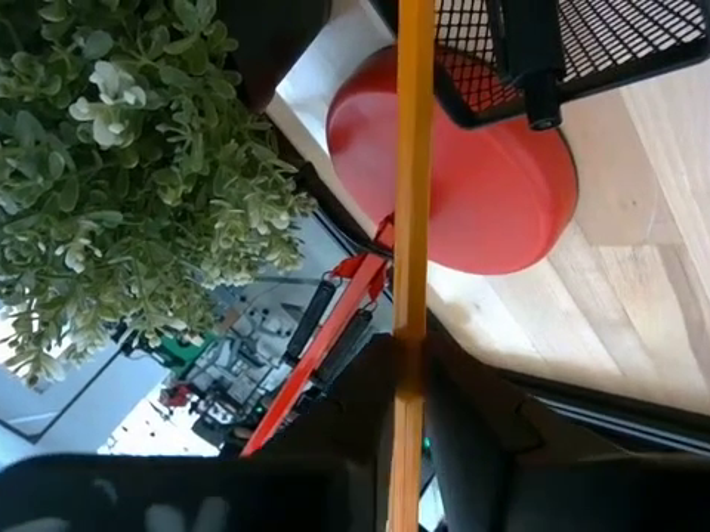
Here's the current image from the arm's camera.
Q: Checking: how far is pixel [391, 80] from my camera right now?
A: Approximately 224 mm.
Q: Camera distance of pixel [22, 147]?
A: Pixel [22, 147] sits about 131 mm away.
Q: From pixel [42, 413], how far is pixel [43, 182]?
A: About 3107 mm, straight-line.
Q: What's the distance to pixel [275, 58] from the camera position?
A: Somewhere near 218 mm.
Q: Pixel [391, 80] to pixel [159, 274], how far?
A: They're about 137 mm apart.
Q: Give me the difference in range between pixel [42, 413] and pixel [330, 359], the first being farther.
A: 2355 mm.
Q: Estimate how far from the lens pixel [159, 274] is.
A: Close to 165 mm.
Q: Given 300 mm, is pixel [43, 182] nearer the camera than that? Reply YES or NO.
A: YES
